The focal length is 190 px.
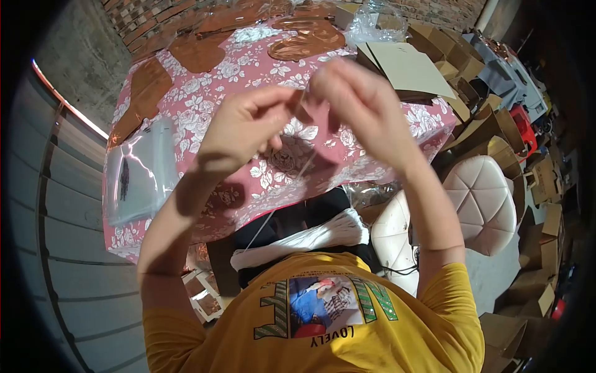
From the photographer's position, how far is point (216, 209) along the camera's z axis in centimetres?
31.2

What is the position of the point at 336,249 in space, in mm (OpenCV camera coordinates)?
(96, 185, 481)

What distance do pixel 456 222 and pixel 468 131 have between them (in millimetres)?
1081

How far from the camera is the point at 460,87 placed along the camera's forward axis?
1137mm

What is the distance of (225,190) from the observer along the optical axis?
0.315 metres

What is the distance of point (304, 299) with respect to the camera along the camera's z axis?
0.214 m

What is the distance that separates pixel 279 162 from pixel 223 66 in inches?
13.10

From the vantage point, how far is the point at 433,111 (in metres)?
0.375

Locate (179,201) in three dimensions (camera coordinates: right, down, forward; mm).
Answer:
(-131, 24, 175)

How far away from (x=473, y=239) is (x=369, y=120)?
0.819m

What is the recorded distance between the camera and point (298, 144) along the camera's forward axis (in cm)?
34.3

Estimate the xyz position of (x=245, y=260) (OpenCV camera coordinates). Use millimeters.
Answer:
(-155, 226, 487)

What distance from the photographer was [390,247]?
588 mm

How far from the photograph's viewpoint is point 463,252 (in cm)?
19.3

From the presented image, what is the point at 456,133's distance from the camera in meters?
0.851
